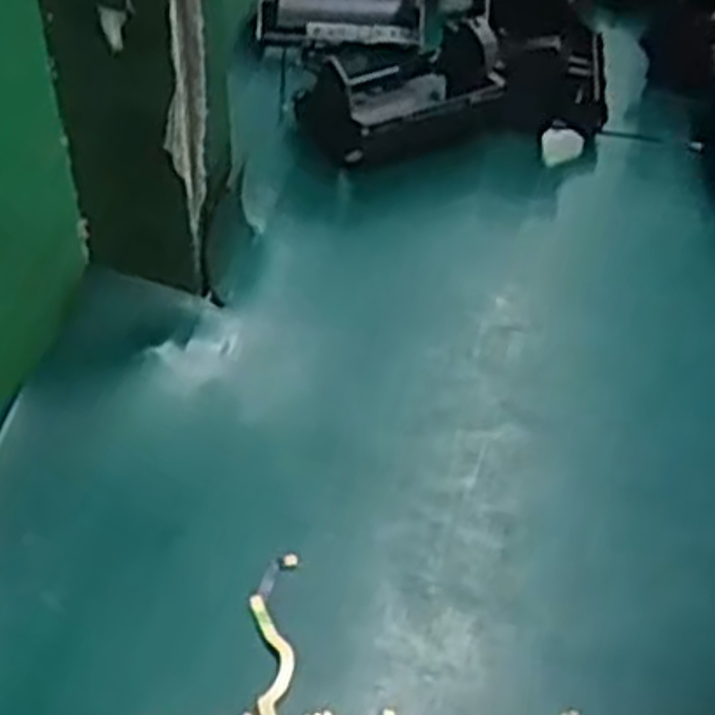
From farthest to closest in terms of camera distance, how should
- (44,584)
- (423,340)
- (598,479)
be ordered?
(423,340) > (598,479) > (44,584)

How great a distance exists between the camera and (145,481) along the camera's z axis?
12.91 inches

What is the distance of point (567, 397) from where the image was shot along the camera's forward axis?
1.209 feet

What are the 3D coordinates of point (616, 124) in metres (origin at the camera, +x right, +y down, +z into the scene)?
(0.104, -0.094, 0.466)

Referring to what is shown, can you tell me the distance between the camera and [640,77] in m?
0.477

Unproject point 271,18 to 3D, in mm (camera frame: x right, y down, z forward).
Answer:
(-38, -151, 498)

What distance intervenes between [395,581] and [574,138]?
0.224 meters

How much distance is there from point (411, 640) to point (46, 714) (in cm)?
9.7

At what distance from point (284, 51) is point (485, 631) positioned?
28.4 cm

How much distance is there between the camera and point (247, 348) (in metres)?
0.366

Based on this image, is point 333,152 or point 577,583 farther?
point 333,152

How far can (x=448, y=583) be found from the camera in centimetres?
31.6

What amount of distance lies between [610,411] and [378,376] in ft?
0.247

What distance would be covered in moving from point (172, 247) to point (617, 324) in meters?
0.155

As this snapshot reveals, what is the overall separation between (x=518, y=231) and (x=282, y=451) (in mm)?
138

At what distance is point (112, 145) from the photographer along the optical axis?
330 millimetres

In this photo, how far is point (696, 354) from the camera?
1.270ft

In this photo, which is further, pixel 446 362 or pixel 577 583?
pixel 446 362

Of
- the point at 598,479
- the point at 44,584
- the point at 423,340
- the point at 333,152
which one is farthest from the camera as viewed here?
the point at 333,152

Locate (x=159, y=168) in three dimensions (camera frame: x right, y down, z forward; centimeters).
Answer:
(-5.9, -5.7, 33.3)

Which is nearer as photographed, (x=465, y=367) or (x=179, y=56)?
(x=179, y=56)

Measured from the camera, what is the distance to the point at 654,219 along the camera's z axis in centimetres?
43.2

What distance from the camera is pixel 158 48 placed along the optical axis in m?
0.304
